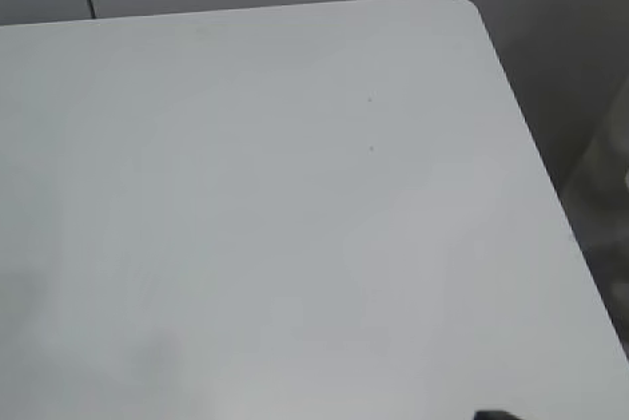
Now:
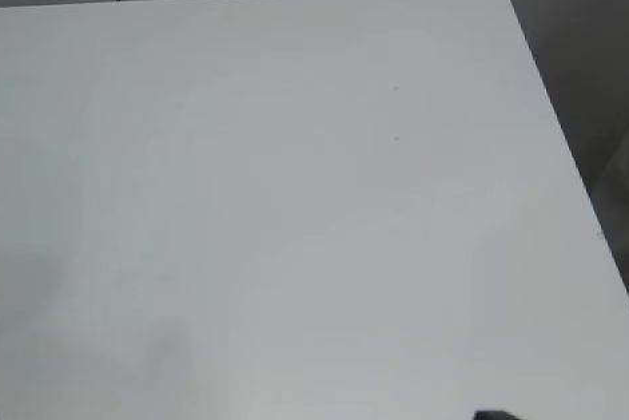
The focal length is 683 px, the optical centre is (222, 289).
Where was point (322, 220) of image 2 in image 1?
[300, 227]
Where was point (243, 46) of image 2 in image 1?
[217, 58]
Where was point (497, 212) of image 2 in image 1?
[470, 214]
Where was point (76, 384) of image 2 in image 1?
[62, 399]
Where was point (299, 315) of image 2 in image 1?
[281, 322]
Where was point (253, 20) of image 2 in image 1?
[225, 33]
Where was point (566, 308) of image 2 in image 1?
[541, 306]
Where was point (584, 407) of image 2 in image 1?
[561, 402]
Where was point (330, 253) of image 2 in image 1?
[309, 260]
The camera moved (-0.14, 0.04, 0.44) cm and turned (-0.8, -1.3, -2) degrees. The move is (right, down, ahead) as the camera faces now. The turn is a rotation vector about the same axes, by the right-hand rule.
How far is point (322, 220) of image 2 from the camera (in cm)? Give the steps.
Same point in image 1: (300, 227)
Lens distortion: small
Without the rotation = (300, 227) rotated by (0.8, 1.3, 2) degrees = (318, 220)
Disparity in x = 318 - 322 = -4 px, too small to triangulate
Estimated depth: about 43.6 cm
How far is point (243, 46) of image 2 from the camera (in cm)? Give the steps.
Same point in image 1: (217, 58)
Lens distortion: small
Without the rotation = (217, 58) rotated by (0.8, 1.3, 2) degrees = (241, 48)
Disparity in x = 241 - 243 = -2 px, too small to triangulate
Estimated depth: about 56.1 cm
